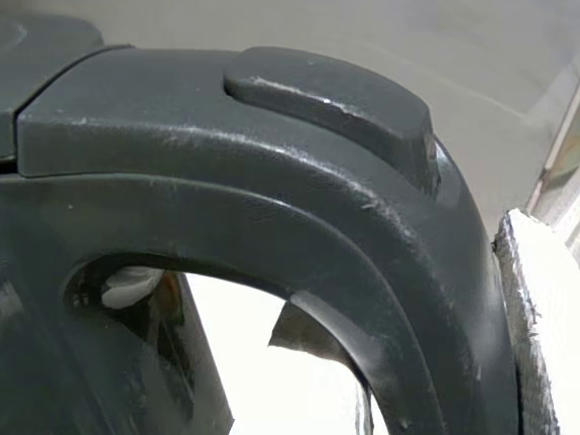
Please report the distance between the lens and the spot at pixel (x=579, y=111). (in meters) 0.325 m.
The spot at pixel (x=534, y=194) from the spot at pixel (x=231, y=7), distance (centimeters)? 22.1 cm.
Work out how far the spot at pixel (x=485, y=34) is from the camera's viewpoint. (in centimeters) 32.1 cm.
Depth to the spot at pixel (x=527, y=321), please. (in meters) 0.086 m.
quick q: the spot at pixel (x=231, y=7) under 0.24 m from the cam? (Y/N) N.
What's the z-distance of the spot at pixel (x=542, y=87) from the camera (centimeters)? 31.6 cm.
